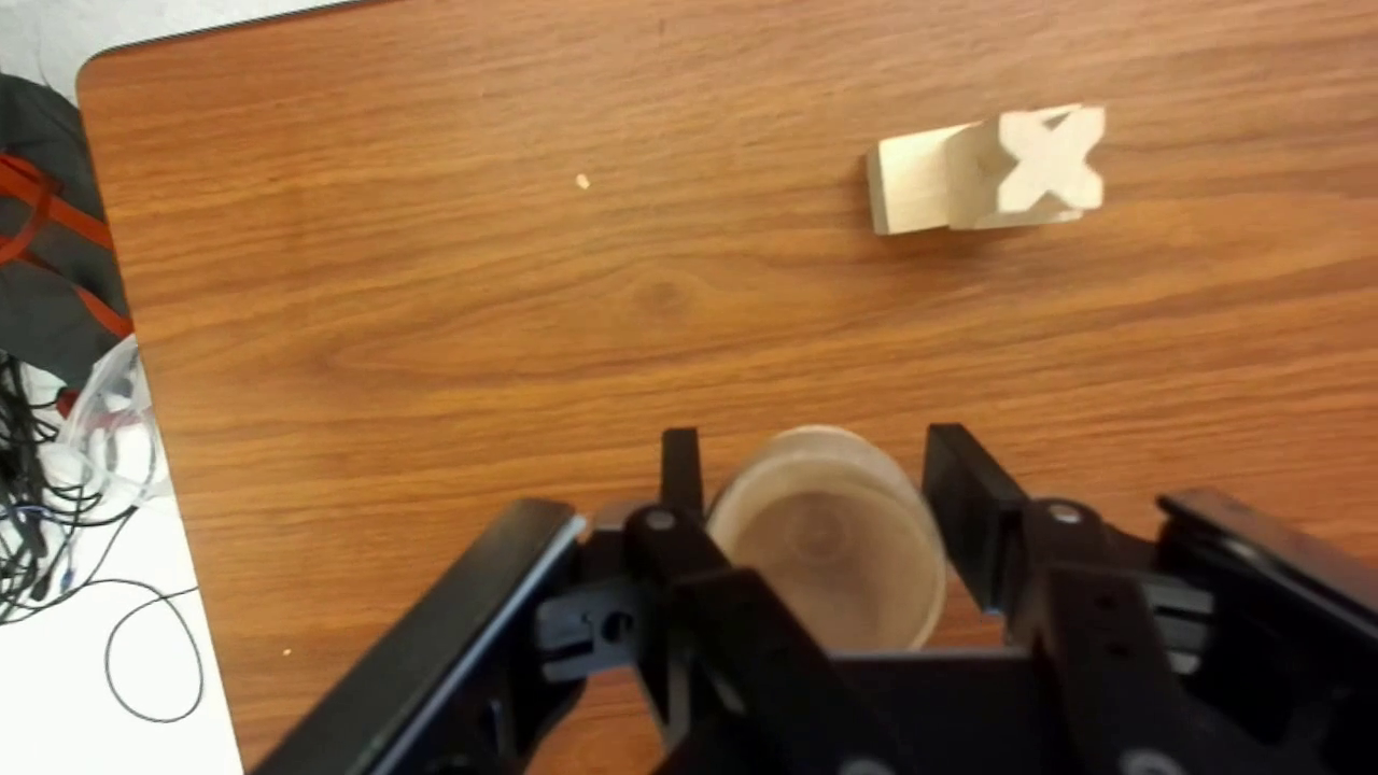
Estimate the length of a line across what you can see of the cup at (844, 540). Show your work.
Real size ≈ 4.8 cm
Edges: (753, 457), (937, 625)
Size in the image = √((937 - 753)² + (625 - 457)²) = 249 px
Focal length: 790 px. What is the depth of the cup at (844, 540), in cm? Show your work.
Depth = focal length · real size / size in the image = 790 · 4.8 / 249 = 15.2 cm
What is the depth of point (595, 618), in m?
0.115
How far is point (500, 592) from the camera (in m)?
0.104
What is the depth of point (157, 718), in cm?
118.6
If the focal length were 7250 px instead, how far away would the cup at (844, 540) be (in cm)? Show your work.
Depth = focal length · real size / size in the image = 7250 · 4.8 / 249 = 139.8 cm
